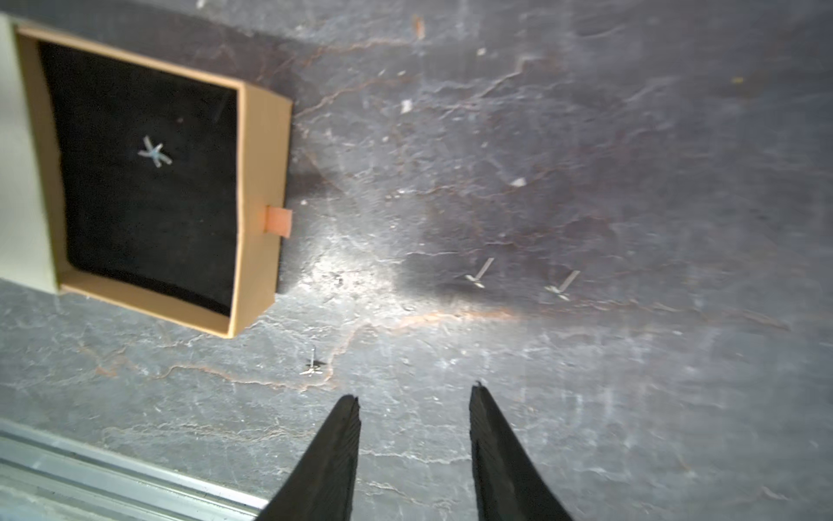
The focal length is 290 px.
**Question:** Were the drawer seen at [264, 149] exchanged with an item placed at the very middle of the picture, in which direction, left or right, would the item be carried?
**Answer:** Left.

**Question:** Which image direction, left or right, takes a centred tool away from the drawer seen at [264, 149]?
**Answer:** Right.

